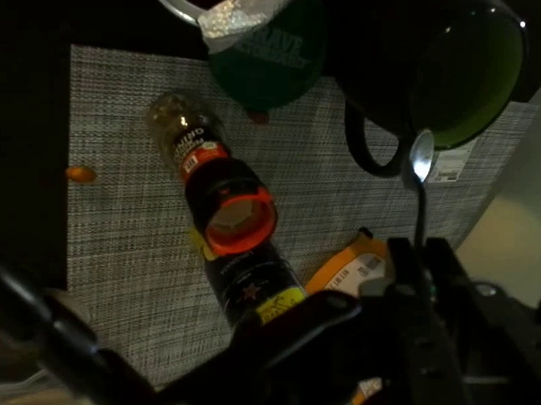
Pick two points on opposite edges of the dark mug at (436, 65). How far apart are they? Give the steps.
Actual size ≈ 11.6 cm
Edges: (337, 80), (525, 52)
Size in the image = √((525 - 337)² + (80 - 52)²) = 190 px
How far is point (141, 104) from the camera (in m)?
0.31
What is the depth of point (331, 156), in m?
0.41
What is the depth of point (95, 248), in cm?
35.4
